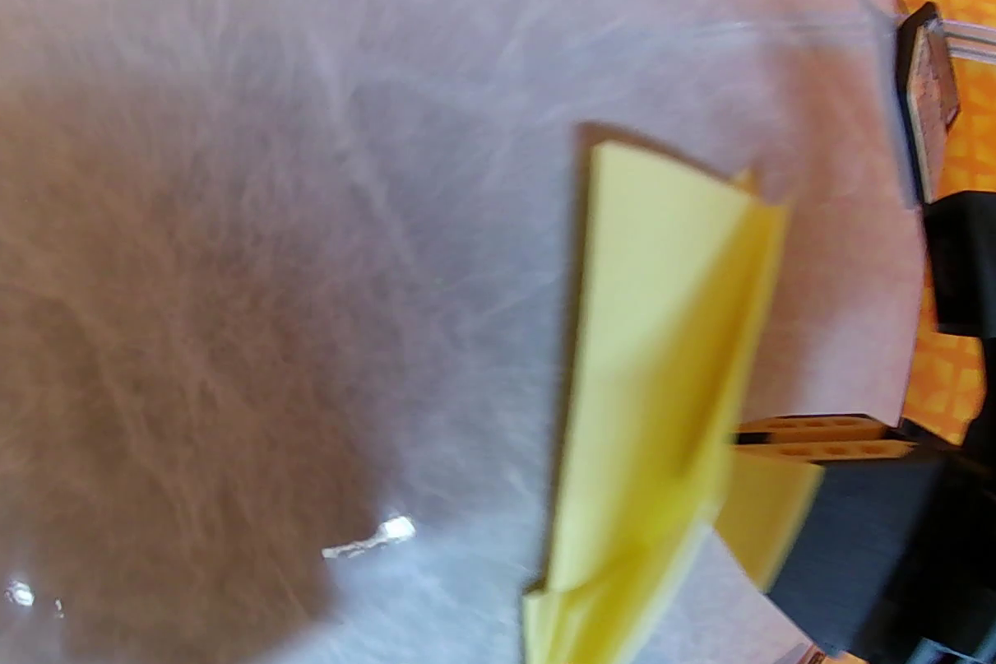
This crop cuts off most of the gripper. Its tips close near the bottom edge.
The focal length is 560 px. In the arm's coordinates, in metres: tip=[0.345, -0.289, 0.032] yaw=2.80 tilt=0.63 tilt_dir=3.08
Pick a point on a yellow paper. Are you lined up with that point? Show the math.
Yellow paper: pixel (683, 249)
Where the gripper would land if lowered straight down: (383, 603)
Gap right in the image ≈ 0.086 m
Gap up in the image ≈ 0.071 m
Image right, in the arm's axes = (cos(yaw), sin(yaw)) = (cos(2.80), sin(2.80)) = (-0.942, 0.335)
Image up, in the arm's axes = (-sin(yaw), cos(yaw)) = (-0.335, -0.942)
Move = gap right × image right + gap up × image up = 0.086 × (-0.942, 0.335) + 0.071 × (-0.335, -0.942) = (-0.105, -0.038) m
Goal = tip + move = (0.345, -0.289) + (-0.105, -0.038) = (0.240, -0.327) m
Distance to move = √((-0.105)² + (-0.038)²) = 0.112 m
Lined up (within 0.02 m)? 0.112 ≥ 0.02, so no
